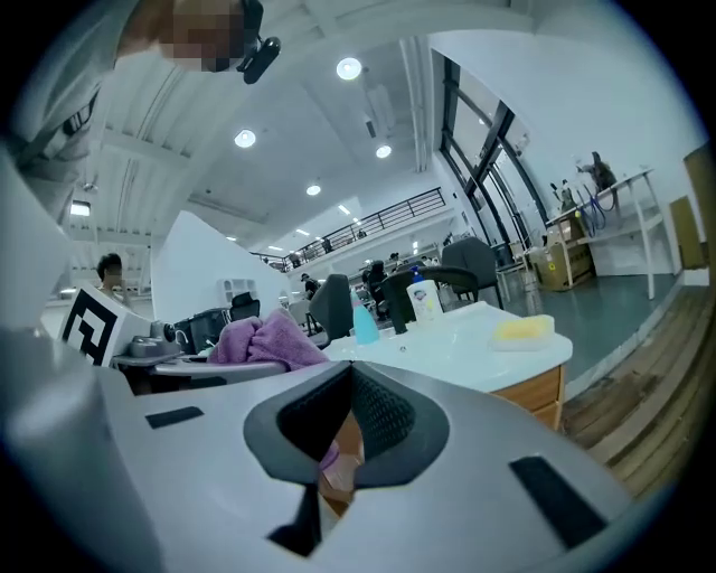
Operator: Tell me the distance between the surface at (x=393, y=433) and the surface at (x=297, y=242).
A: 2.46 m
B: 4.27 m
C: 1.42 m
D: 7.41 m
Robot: D
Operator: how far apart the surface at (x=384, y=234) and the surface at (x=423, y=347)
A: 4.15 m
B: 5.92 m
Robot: B
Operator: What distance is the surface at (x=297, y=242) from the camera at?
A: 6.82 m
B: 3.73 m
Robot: A
